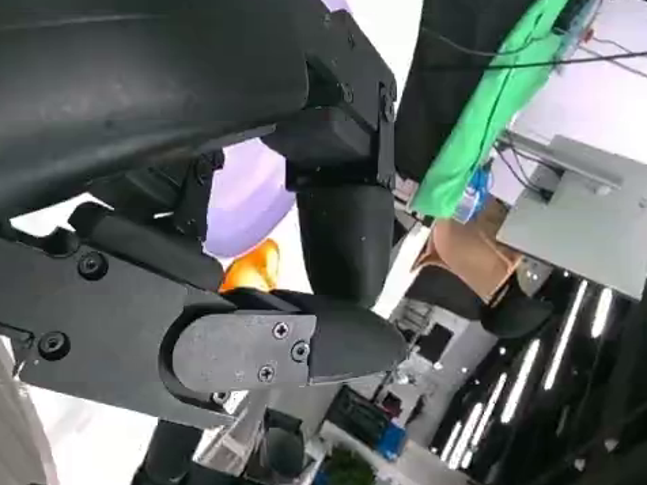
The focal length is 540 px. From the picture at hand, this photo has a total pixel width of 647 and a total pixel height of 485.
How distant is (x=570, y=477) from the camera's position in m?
3.96

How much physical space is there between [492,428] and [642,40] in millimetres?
4388

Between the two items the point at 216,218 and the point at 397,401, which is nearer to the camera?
the point at 216,218

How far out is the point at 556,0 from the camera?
82.7 centimetres

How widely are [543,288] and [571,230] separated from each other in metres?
4.90

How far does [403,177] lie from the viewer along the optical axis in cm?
101.4

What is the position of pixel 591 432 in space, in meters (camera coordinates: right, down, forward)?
(2.086, 1.487, 4.124)

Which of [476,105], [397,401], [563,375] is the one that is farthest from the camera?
[397,401]

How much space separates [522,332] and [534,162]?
2.566 feet

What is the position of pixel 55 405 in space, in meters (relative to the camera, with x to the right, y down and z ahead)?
(-0.166, 0.102, 0.326)

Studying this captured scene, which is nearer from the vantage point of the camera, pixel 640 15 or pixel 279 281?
pixel 279 281

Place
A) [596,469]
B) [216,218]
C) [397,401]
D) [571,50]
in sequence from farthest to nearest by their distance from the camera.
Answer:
[397,401] → [596,469] → [571,50] → [216,218]

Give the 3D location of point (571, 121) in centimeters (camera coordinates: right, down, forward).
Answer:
(96.7, -47.3, 209.8)

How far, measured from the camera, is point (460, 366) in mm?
6012

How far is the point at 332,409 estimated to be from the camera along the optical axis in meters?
5.70

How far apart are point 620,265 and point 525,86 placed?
1.628 feet

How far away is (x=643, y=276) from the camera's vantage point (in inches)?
48.91

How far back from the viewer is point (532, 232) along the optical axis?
1334 millimetres

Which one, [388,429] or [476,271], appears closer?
[476,271]

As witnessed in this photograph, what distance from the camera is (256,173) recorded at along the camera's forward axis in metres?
0.43

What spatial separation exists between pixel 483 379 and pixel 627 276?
487.9cm

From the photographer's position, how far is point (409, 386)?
6.01m

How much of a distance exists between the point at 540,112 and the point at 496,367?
414.5 cm
